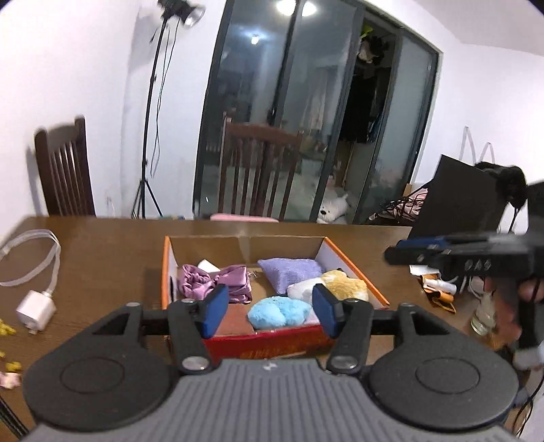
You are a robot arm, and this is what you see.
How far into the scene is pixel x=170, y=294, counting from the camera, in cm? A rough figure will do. 34
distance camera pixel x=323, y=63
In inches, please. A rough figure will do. 72
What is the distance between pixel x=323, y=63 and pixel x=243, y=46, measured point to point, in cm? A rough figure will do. 71
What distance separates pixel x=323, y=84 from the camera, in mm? 1942
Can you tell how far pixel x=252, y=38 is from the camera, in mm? 1589
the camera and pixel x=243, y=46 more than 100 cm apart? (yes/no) yes
